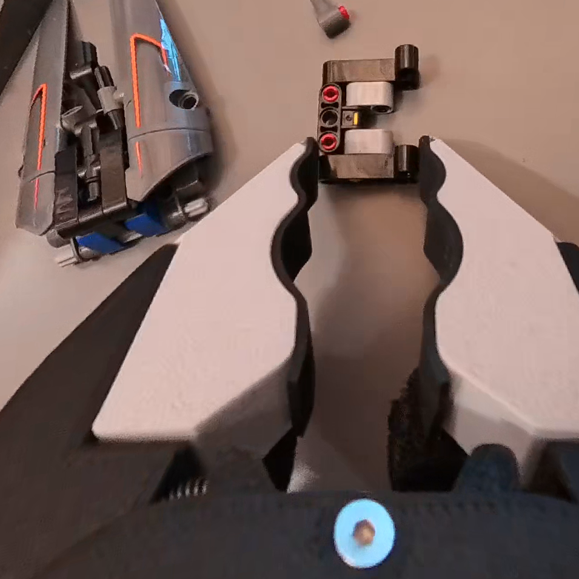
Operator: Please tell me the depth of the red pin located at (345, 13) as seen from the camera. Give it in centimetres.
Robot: 14.8
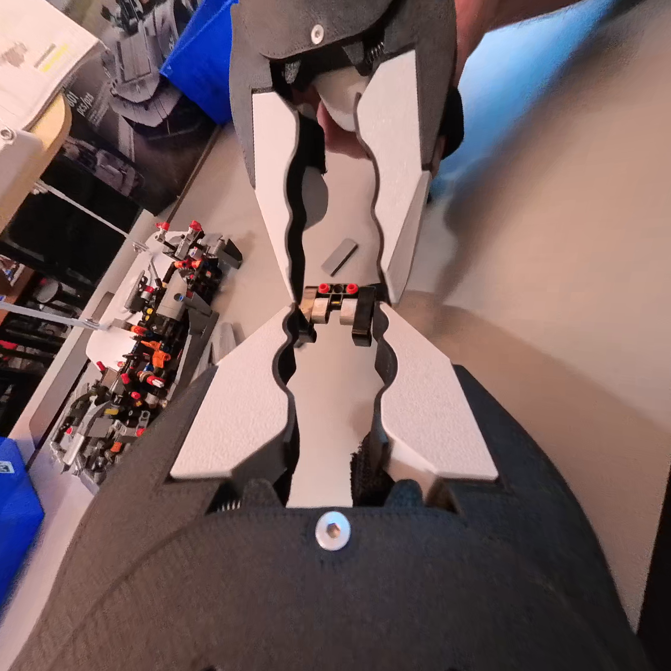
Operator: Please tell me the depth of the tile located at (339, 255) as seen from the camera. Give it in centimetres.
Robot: 22.6
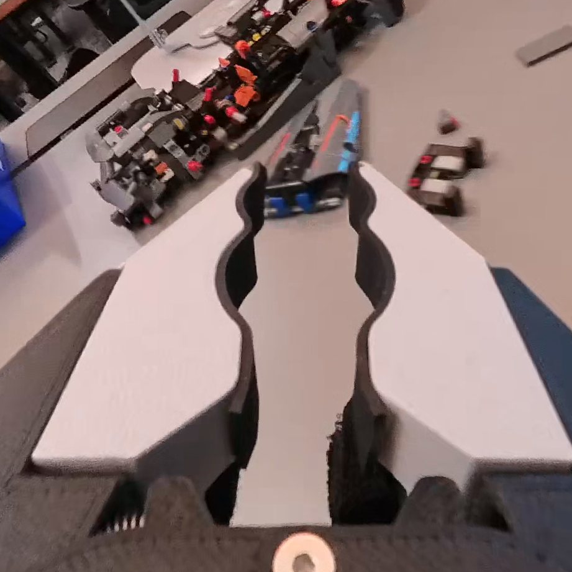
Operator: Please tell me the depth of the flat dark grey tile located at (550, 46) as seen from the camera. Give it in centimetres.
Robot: 26.1
